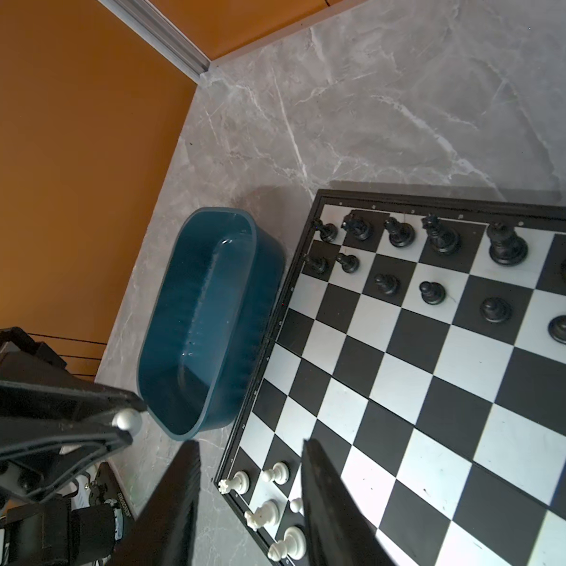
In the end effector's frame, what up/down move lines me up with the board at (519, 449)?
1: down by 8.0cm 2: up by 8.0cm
1
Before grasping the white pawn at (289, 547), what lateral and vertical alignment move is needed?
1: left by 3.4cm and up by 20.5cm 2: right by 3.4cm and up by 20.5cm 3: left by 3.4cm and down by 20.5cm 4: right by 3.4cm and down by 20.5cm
4
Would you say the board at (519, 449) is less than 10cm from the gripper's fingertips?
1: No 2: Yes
1
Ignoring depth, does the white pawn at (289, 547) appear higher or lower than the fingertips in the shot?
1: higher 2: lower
2
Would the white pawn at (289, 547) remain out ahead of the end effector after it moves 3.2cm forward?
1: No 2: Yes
2
